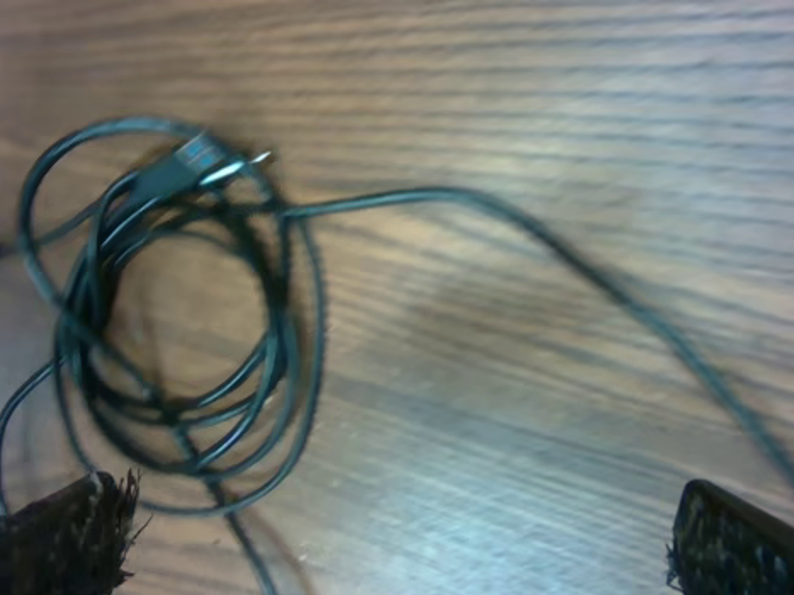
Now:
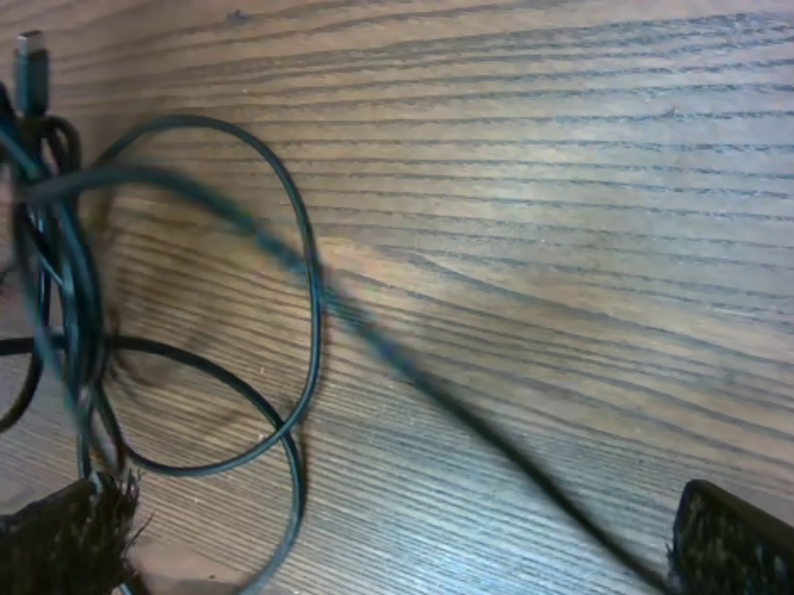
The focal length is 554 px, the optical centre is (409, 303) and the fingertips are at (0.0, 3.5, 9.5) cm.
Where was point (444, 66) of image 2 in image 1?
[466, 13]
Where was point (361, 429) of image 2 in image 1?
[372, 393]
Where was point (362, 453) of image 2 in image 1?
[374, 417]
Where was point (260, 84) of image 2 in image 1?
[271, 31]
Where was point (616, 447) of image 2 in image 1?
[637, 413]
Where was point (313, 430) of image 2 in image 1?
[323, 395]
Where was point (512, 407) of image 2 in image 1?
[530, 370]
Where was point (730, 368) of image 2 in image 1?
[759, 331]
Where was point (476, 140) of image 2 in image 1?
[500, 91]
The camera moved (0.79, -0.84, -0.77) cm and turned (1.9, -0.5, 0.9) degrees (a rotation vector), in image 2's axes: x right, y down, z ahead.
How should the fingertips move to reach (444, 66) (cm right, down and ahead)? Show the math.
In image 1: (466, 13)
Lens distortion: small
With the camera's turn undone = (466, 13) rotated by (-1.9, 0.5, -0.9) degrees = (466, 35)
Disparity in y = 35 - 66 = -31 px
Pixels from centre = 35 - 303 = -268 px
Depth = (focal length * move down - pixels from centre * move ahead) / disparity = (554 * (-0.84) - (-268) * (-0.77)) / (-31) = (-465.36 - 206.36) / (-31) = -671.72 / (-31) = 21.7 cm
Right of the camera = (x - centre x) * depth / focal length = (444 - 409) * 21.7 / 554 = 1.4 cm
Down from the camera = (y - centre y) * depth / focal length = (66 - 303) * 21.7 / 554 = -9.3 cm
From the fingertips = (right, down, depth) - fingertips = (1.4, -9.3, 21.7) - (0.0, 3.5, 9.5) = (1.4, -12.8, 12.2) cm
Between the fingers? no
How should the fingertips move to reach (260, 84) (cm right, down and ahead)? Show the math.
In image 1: (271, 31)
Lens distortion: small
With the camera's turn undone = (271, 31) rotated by (-1.9, 0.5, -0.9) degrees = (274, 56)
Disparity in y = 56 - 84 = -28 px
Pixels from centre = 56 - 303 = -247 px
Depth = (focal length * move down - pixels from centre * move ahead) / disparity = (554 * (-0.84) - (-247) * (-0.77)) / (-28) = (-465.36 - 190.19) / (-28) = -655.55 / (-28) = 23.4 cm
Right of the camera = (x - centre x) * depth / focal length = (260 - 409) * 23.4 / 554 = -6.3 cm
Down from the camera = (y - centre y) * depth / focal length = (84 - 303) * 23.4 / 554 = -9.3 cm
From the fingertips = (right, down, depth) - fingertips = (-6.3, -9.3, 23.4) - (0.0, 3.5, 9.5) = (-6.3, -12.8, 13.9) cm
Between the fingers? no
